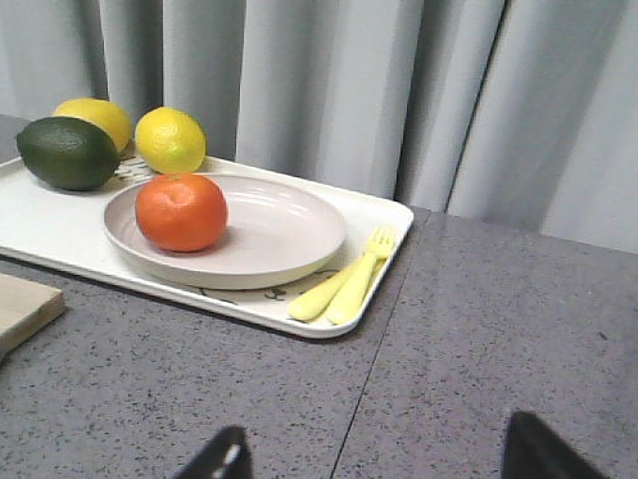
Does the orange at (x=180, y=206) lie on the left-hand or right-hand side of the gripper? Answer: Left
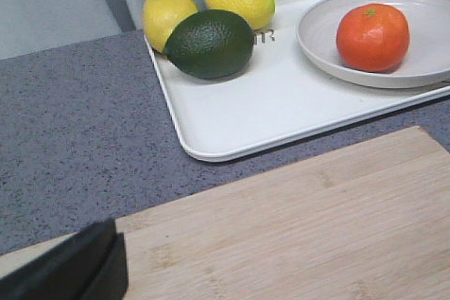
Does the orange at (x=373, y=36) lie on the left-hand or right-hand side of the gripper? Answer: Right
